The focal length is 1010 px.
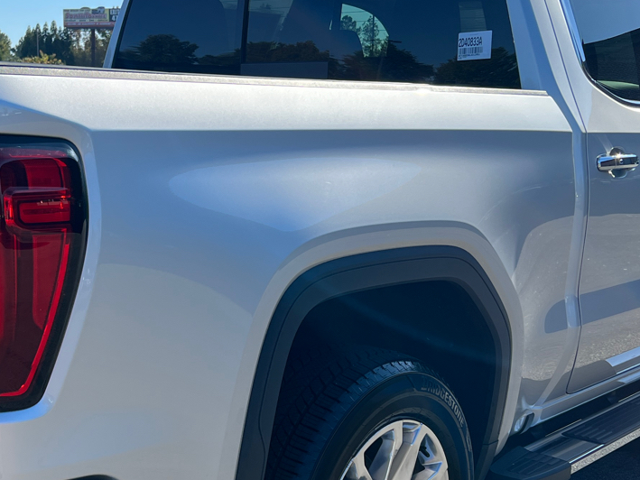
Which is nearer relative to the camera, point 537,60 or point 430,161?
point 430,161

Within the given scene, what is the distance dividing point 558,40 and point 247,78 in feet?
4.93

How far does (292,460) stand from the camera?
2265 millimetres

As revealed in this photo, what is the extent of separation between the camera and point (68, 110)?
174cm

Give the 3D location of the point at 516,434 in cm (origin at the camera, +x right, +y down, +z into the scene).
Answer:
(62, 62, 326)

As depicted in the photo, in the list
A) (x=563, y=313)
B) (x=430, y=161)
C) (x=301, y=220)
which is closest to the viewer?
(x=301, y=220)

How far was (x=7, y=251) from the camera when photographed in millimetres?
1672

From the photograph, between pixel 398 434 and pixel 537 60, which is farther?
pixel 537 60

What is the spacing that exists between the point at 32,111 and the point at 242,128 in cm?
50

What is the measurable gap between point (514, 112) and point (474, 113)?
207 mm

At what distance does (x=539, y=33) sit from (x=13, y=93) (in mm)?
2005

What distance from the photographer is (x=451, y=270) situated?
2636 mm

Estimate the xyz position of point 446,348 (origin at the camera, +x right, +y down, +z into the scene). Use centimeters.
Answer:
(35, 31, 291)

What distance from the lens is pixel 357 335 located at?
8.98 feet

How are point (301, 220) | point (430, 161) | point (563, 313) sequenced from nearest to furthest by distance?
point (301, 220) < point (430, 161) < point (563, 313)

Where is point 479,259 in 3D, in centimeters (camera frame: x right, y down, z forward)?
(42, 5, 274)

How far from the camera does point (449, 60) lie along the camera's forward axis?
134 inches

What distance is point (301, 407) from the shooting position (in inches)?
92.1

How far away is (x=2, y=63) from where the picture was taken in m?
1.73

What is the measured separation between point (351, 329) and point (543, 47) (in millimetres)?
1152

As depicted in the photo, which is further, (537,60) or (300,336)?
(537,60)

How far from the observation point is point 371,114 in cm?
241

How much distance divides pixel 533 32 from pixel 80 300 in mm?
2003
